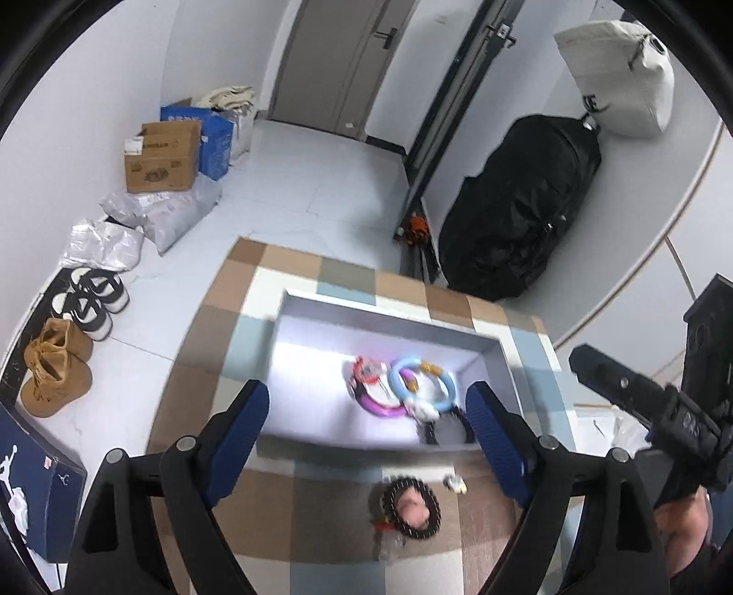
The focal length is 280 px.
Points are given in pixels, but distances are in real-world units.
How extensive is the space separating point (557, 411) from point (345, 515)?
277 mm

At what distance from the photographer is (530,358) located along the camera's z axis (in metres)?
0.317

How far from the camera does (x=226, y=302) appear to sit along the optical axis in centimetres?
22.7

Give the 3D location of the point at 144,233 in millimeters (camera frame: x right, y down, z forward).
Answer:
(-756, -270, 721)

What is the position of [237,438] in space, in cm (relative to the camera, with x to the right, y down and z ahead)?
(-4.0, 4.0, 7.6)

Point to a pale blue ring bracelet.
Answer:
(424, 387)

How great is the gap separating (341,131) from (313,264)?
2.266 meters

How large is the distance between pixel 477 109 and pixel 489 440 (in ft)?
4.282

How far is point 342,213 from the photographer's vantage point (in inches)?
46.93

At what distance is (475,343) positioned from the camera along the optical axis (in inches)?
8.93

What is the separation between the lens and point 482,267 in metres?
0.522

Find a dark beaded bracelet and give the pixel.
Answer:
(412,508)

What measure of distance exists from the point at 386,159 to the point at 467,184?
1.594 m

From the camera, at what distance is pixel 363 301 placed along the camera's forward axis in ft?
0.943

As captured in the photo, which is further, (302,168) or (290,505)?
(302,168)

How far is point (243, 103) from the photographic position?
0.915 m

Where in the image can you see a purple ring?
[383, 408]

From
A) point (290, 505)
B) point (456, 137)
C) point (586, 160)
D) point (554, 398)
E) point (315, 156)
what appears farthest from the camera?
point (315, 156)

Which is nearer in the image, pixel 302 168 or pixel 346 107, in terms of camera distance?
pixel 302 168

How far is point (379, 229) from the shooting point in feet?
3.954

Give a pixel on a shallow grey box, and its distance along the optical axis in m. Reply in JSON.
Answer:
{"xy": [293, 366], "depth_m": 0.212}
